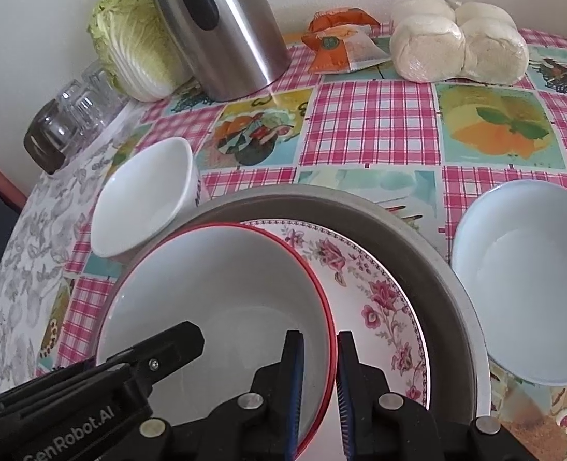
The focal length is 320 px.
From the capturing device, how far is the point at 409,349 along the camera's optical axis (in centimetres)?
12.7

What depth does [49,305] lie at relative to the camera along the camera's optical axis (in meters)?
0.320

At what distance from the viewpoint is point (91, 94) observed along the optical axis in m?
0.439

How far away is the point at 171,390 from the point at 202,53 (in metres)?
0.353

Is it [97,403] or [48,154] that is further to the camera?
[48,154]

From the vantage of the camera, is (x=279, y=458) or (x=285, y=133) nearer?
(x=279, y=458)

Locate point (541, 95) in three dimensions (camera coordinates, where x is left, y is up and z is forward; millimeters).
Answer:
(-267, 153, 232)

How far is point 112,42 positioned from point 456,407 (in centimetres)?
51.1

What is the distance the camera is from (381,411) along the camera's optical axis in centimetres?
6.9

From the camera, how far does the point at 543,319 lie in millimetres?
126

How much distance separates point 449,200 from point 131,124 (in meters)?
0.478

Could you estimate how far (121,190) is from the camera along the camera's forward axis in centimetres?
27.6

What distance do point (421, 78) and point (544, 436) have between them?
0.329 meters

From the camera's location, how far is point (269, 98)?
355mm

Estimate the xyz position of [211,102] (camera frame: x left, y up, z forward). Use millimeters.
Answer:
(101, 175, 404)

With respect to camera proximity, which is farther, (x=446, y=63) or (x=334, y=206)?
(x=446, y=63)

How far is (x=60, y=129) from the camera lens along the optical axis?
491mm

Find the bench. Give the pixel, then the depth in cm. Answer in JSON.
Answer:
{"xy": [374, 135], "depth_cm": 26.9}
